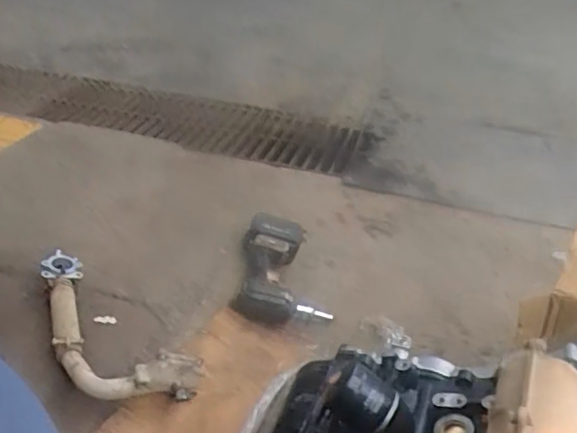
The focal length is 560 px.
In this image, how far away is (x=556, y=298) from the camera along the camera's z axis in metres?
0.752

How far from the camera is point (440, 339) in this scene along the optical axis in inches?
45.47

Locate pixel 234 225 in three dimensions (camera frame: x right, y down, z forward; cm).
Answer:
(-13.7, 2.4, 141.5)

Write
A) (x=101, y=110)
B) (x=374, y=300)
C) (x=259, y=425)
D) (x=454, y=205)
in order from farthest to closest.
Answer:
(x=101, y=110) > (x=454, y=205) > (x=374, y=300) > (x=259, y=425)

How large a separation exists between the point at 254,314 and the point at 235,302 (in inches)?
1.90

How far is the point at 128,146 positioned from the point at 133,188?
30.7 centimetres

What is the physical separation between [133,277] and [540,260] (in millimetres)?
945

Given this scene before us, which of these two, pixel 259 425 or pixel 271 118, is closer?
pixel 259 425

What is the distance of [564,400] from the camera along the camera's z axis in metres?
0.515

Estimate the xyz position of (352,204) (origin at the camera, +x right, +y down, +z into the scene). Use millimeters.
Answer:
(179, -35, 1572)

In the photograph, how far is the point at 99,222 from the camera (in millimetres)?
1490

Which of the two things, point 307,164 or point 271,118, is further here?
point 271,118

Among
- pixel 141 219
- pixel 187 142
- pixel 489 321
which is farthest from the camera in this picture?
pixel 187 142

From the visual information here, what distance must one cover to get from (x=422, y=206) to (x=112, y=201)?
34.28 inches

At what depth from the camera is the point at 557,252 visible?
1.338m

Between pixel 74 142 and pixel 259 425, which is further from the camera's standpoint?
pixel 74 142

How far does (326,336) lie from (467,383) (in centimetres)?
49.9

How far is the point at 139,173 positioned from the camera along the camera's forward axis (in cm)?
167.2

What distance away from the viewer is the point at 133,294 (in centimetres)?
119.0

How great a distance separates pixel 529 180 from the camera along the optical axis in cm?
157.2

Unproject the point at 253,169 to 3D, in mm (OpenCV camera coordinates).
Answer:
(-111, -151, 1804)

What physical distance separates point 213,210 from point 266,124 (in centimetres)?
87.9

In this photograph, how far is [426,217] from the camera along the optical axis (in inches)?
60.02
